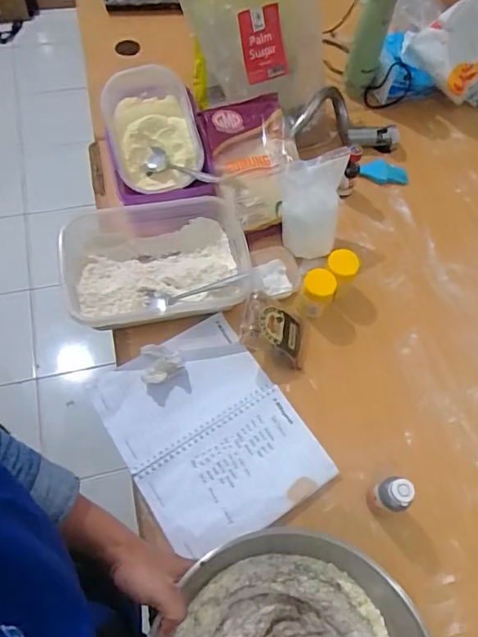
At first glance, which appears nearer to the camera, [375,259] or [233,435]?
[233,435]

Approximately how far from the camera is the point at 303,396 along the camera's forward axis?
661mm

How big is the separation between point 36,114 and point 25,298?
2.637ft

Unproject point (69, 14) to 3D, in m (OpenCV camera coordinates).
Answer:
(-0.602, -1.082, 1.772)

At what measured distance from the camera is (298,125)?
79.1cm

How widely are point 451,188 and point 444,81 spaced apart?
19.2 cm

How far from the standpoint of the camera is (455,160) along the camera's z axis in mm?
878

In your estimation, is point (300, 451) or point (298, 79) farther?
point (298, 79)

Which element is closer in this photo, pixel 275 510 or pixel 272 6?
pixel 275 510

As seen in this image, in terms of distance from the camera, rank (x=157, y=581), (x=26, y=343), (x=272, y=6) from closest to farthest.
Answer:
(x=157, y=581) → (x=272, y=6) → (x=26, y=343)

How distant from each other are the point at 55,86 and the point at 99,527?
1779mm

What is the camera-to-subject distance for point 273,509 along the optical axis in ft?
1.925

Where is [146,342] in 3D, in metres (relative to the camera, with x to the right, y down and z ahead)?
(-0.127, 0.033, 0.689)

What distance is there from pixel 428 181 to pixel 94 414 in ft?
3.331

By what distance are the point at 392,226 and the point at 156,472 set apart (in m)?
0.524

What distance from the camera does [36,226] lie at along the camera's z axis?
1566 mm

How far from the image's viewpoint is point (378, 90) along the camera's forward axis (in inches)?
36.94

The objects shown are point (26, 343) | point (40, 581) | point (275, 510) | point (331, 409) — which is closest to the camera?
point (40, 581)

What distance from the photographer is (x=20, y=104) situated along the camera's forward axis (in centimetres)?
189.1

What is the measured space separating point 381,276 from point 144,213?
36.2 cm

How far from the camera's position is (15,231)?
157.3cm

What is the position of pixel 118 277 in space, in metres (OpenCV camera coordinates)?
(-0.172, -0.058, 0.716)

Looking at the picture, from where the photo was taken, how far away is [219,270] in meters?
0.709
